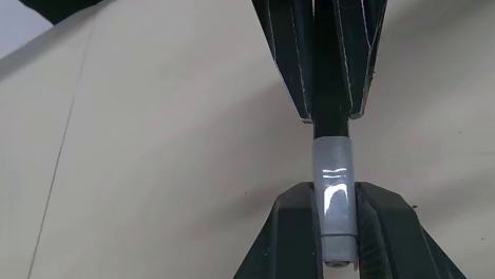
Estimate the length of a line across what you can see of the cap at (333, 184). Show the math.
Physical size ≈ 2.9 cm
Endpoints: (331, 137), (339, 265)
Size in the image = sqrt((339 - 331)^2 + (265 - 137)^2) = 128 px
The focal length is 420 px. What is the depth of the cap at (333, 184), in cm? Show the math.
Distance = focal length * physical size / size in the image = 420 * 2.9 / 128 = 9.5 cm
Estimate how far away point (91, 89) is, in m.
0.394
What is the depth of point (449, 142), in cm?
17.8
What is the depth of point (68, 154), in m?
0.334
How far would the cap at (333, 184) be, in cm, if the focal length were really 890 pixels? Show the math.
Distance = focal length * physical size / size in the image = 890 * 2.9 / 128 = 20.2 cm
